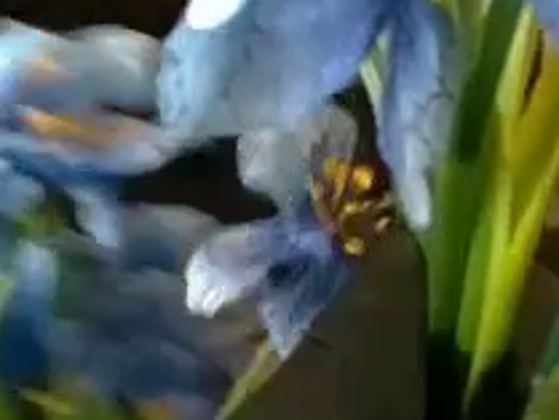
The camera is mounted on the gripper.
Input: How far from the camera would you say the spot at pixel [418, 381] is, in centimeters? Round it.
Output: Its depth is about 7cm.
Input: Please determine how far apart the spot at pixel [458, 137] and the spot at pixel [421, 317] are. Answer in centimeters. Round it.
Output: It comes to 2cm.
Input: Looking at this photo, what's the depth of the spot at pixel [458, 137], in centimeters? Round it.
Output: Close to 9cm.
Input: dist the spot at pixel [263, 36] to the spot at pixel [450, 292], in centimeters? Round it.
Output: The distance is about 3cm.
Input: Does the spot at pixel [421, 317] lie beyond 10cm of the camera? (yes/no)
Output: No
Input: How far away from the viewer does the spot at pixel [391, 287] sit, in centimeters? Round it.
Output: 8cm from the camera.
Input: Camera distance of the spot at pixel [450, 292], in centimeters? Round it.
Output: Its depth is about 9cm.
